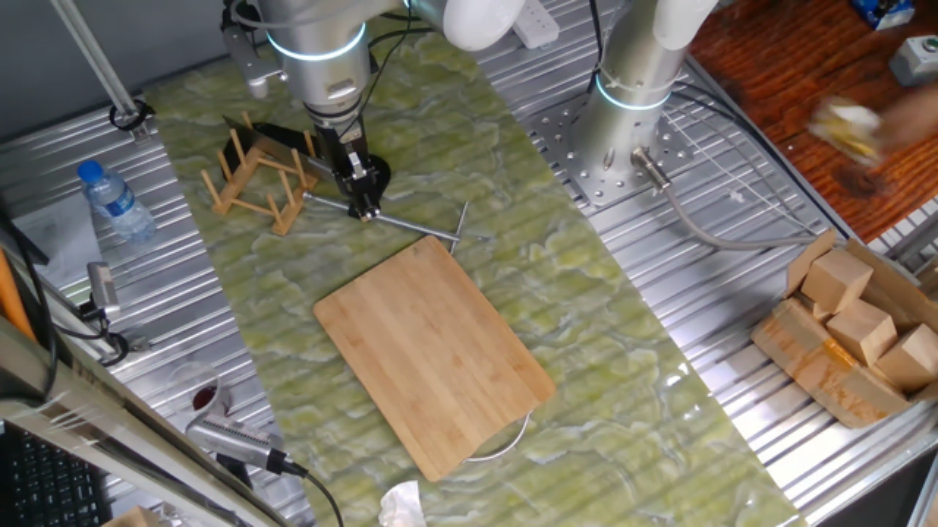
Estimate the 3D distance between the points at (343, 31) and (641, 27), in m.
0.478
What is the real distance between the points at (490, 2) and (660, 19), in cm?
39.3
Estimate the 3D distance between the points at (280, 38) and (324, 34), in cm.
4.6
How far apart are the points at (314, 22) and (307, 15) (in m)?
0.011
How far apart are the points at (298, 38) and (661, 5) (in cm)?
49.5
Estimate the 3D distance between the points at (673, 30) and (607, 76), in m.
0.150
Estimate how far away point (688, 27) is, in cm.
93.9
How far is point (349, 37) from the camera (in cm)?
67.6
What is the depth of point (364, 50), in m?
0.720
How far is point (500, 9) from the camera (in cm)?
63.0
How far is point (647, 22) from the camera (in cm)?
93.7
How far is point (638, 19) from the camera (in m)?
0.949
